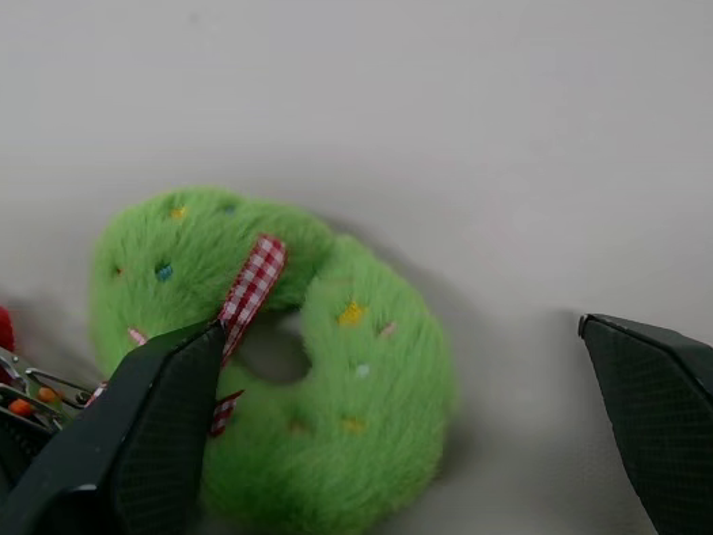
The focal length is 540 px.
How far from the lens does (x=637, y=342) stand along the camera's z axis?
8.3cm

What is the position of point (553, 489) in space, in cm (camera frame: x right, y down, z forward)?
(3.5, 4.0, 9.4)

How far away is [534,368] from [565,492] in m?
0.02

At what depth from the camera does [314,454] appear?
0.09 meters

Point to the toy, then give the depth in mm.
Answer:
(327, 398), 91 mm

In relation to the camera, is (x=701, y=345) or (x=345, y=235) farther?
(x=345, y=235)

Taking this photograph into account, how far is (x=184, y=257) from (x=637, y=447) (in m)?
0.09

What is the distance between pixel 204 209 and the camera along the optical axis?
106 mm

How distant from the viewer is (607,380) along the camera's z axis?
0.09 meters

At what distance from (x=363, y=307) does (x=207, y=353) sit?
31 mm

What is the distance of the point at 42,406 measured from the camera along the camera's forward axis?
93 millimetres

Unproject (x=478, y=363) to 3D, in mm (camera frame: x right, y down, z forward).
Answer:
(24, 19, 105)

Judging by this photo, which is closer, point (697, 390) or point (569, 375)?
point (697, 390)

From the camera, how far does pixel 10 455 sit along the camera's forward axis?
8.6 centimetres

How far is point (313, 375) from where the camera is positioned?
96 mm

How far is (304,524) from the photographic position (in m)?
0.08

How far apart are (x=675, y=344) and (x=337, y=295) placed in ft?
0.18

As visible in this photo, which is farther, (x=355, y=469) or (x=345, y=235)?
(x=345, y=235)
